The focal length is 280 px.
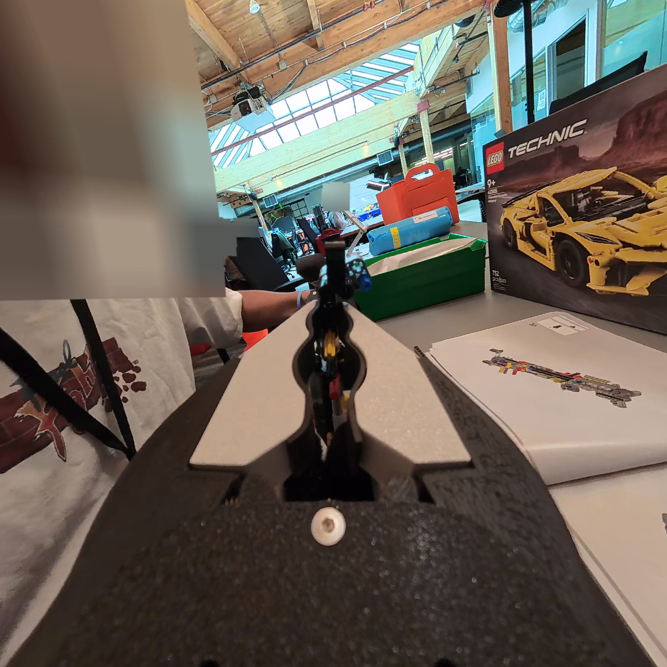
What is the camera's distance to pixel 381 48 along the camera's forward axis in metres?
4.11

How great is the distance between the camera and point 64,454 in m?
0.28

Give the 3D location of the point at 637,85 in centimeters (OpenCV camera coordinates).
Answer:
(29.4, -23.9, 27.0)

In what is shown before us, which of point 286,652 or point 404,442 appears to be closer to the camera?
point 286,652

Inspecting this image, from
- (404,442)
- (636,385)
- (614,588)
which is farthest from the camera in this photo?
(636,385)

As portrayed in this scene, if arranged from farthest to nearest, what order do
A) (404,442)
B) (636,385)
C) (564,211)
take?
(564,211) → (636,385) → (404,442)

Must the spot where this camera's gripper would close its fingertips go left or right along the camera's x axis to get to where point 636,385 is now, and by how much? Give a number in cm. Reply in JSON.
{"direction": "right", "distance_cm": 28.1}

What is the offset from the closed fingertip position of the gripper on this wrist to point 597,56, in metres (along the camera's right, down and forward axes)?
(3.726, -3.901, 3.799)

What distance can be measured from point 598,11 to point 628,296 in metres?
6.24

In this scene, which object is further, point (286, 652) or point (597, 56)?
point (597, 56)

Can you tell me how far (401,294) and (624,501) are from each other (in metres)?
0.44

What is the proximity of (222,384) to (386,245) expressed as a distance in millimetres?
1302

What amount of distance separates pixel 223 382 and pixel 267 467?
31 mm

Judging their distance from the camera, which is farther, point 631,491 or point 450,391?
point 631,491

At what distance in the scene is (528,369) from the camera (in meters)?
0.33

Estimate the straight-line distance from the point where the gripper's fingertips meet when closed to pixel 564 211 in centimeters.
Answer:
41.0

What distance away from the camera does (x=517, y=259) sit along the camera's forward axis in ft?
1.56

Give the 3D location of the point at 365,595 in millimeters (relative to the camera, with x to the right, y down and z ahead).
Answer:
(5, 39, 42)

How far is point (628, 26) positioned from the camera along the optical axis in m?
3.65

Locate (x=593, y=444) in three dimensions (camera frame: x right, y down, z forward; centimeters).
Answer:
(19.7, 8.4, 21.2)

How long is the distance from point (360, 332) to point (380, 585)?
0.250 feet

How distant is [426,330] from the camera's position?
50.4 centimetres

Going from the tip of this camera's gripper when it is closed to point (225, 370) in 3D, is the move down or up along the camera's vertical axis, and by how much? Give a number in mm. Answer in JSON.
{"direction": "down", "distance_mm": 27}

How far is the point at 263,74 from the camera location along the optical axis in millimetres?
4301

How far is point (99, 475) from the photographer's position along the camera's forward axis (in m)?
0.31

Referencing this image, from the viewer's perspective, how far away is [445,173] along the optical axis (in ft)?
4.37

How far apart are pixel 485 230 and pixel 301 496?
3.814 feet
